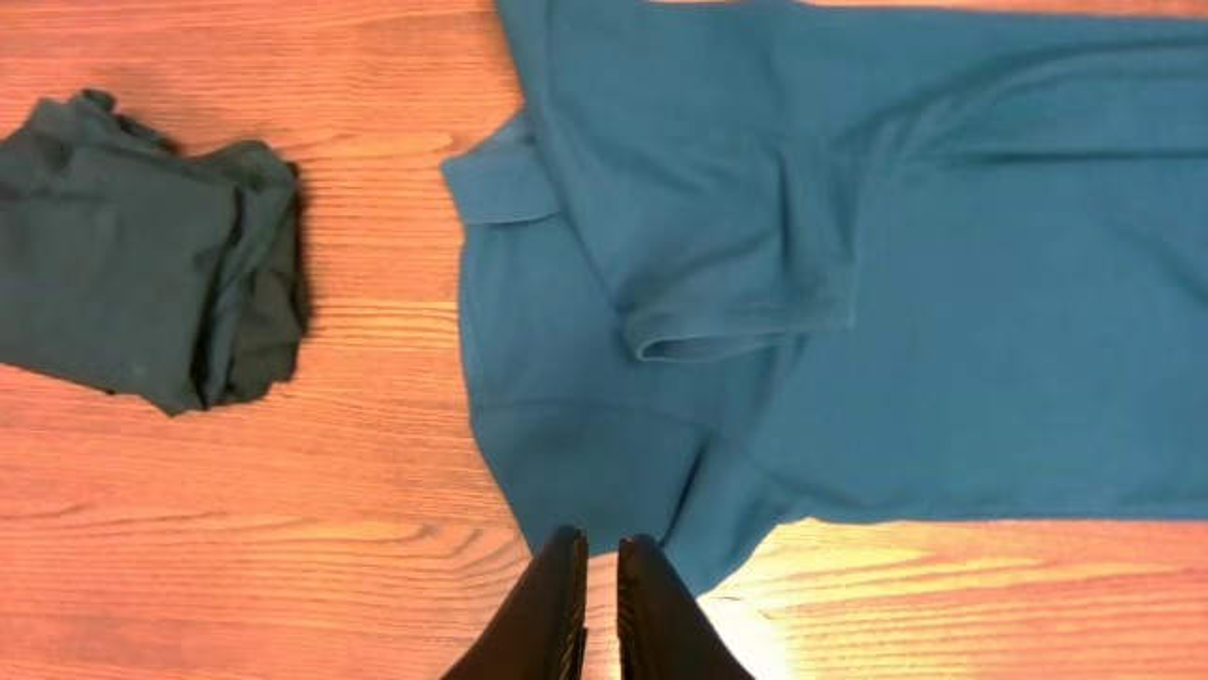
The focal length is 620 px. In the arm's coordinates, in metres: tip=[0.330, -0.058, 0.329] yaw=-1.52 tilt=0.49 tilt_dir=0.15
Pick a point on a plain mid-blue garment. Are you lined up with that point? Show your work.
Plain mid-blue garment: at (837, 218)
Spot straight below the gripper: (629, 404)
Gap right in the picture ≈ 0.142 m
Gap up in the picture ≈ 0.130 m
Picture right, in the arm's axes = (cos(yaw), sin(yaw)) = (cos(-1.52), sin(-1.52)) = (0.051, -0.999)
Picture up, in the arm's axes = (-sin(yaw), cos(yaw)) = (0.999, 0.051)
Move = gap right * picture right + gap up * picture up = 0.142 * (0.051, -0.999) + 0.130 * (0.999, 0.051) = (0.137, -0.135) m
Goal = tip + move = (0.330, -0.058) + (0.137, -0.135) = (0.467, -0.193) m
Distance to move = sqrt(0.137^2 + (-0.135)^2) = 0.192 m
Lined up (within 0.02 m)? 0.192 >= 0.02, so no
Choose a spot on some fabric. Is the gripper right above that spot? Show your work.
Fabric: at (153, 286)
Spot straight below the gripper: (629, 404)
Gap right in the picture ≈ -0.301 m
Gap up in the picture ≈ 0.075 m
Picture right, in the arm's axes = (cos(yaw), sin(yaw)) = (cos(-1.52), sin(-1.52)) = (0.051, -0.999)
Picture up, in the arm's axes = (-sin(yaw), cos(yaw)) = (0.999, 0.051)
Move = gap right * picture right + gap up * picture up = -0.301 * (0.051, -0.999) + 0.075 * (0.999, 0.051) = (0.060, 0.305) m
Goal = tip + move = (0.330, -0.058) + (0.060, 0.305) = (0.390, 0.247) m
Distance to move = sqrt(0.060^2 + 0.305^2) = 0.311 m
Lined up (within 0.02 m)? 0.311 >= 0.02, so no
